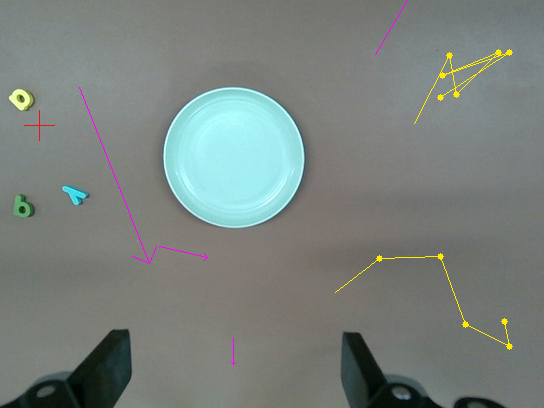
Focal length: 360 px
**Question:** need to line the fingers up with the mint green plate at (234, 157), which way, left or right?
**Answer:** Confirmed: left.

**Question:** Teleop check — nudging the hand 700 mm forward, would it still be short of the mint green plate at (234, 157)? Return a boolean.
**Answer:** false

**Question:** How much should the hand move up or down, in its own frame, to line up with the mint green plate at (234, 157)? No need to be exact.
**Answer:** Go 92 mm up.

